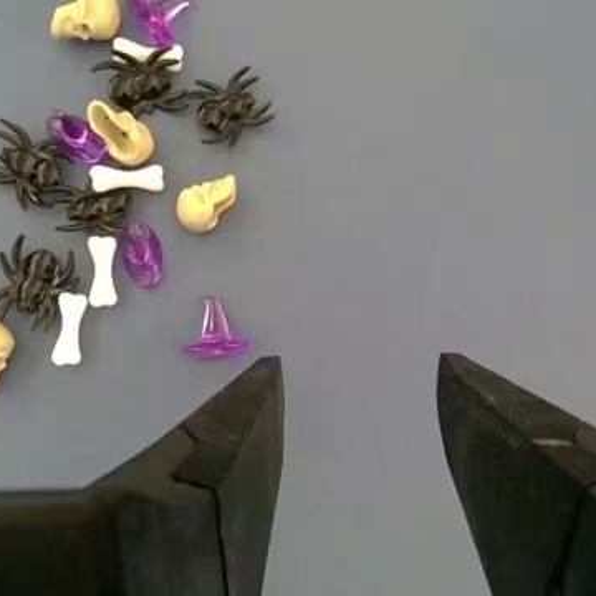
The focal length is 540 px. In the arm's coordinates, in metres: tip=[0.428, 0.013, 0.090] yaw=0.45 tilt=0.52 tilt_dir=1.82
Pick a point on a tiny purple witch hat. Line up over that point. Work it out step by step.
Tiny purple witch hat: at (217, 346)
Spot straight below the gripper: (309, 388)
Gap right in the image ≈ -0.033 m
Gap up in the image ≈ 0.014 m
Image right, in the arm's axes = (cos(yaw), sin(yaw)) = (cos(0.45), sin(0.45)) = (0.900, 0.435)
Image up, in the arm's axes = (-sin(yaw), cos(yaw)) = (-0.435, 0.900)
Move = gap right × image right + gap up × image up = -0.033 × (0.900, 0.435) + 0.014 × (-0.435, 0.900) = (-0.036, -0.002) m
New position = tip + move = (0.428, 0.013) + (-0.036, -0.002) = (0.392, 0.011) m
Distance to move = √((-0.036)² + (-0.002)²) = 0.036 m
Lined up already (within 0.02 m)? 0.036 ≥ 0.02, so no
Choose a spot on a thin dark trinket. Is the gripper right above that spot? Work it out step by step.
Thin dark trinket: at (40, 278)
Spot straight below the gripper: (309, 388)
Gap right in the image ≈ -0.094 m
Gap up in the image ≈ 0.037 m
Image right, in the arm's axes = (cos(yaw), sin(yaw)) = (cos(0.45), sin(0.45)) = (0.900, 0.435)
Image up, in the arm's axes = (-sin(yaw), cos(yaw)) = (-0.435, 0.900)
Move = gap right × image right + gap up × image up = -0.094 × (0.900, 0.435) + 0.037 × (-0.435, 0.900) = (-0.101, -0.008) m
New position = tip + move = (0.428, 0.013) + (-0.101, -0.008) = (0.327, 0.005) m
Distance to move = √((-0.101)² + (-0.008)²) = 0.101 m
Lined up (within 0.02 m)? 0.101 ≥ 0.02, so no
